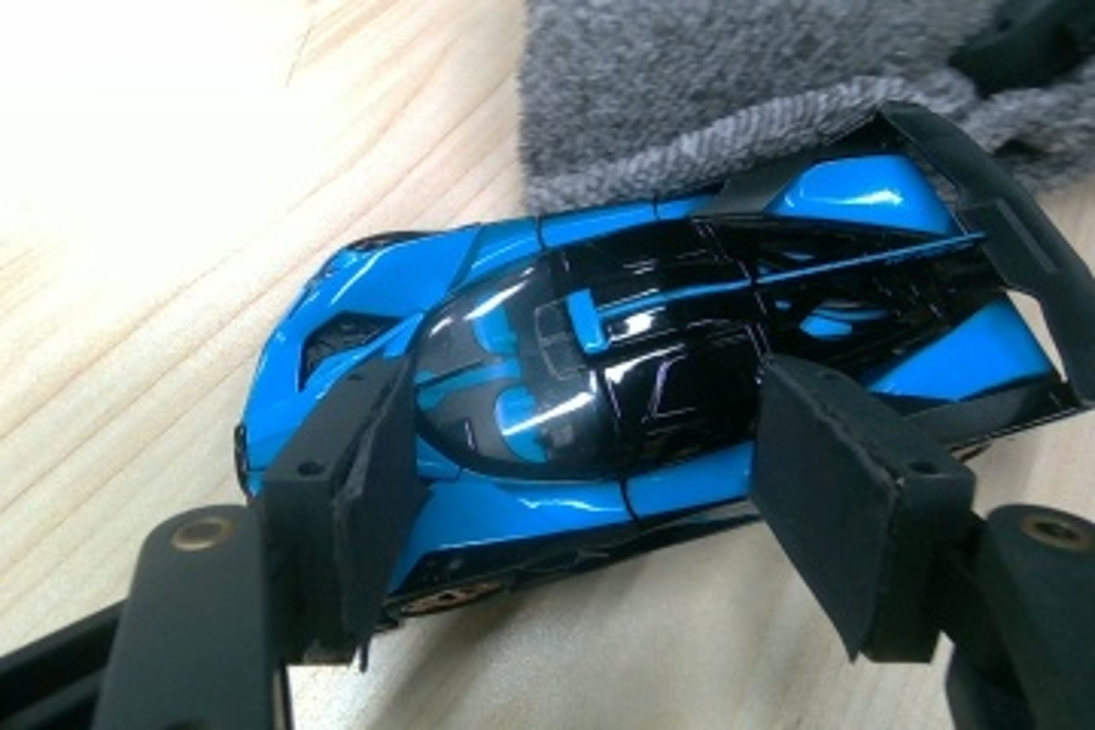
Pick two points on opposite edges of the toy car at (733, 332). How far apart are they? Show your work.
True size ≈ 14.0 cm
Edge pixels: (238, 471), (1061, 240)
Apparent size = √((1061 − 238)² + (471 − 240)²) = 855 px
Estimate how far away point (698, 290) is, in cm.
9.6
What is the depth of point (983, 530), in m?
0.06
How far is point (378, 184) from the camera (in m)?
0.16
